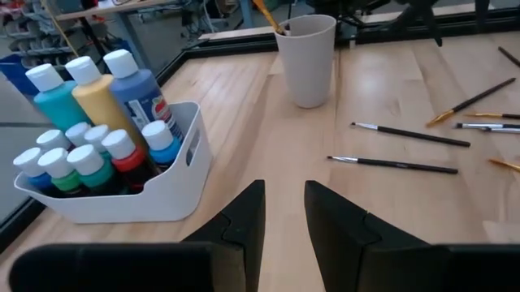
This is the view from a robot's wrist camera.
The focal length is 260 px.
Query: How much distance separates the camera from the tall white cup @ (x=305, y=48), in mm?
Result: About 342 mm.
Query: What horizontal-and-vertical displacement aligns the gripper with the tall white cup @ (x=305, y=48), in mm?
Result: The move is 46 mm to the right and 62 mm up.
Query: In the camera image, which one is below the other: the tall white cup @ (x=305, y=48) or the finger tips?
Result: The finger tips appear below the tall white cup @ (x=305, y=48) in the camera image.
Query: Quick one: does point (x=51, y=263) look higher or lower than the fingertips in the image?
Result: In the image, point (x=51, y=263) appears lower than the fingertips.
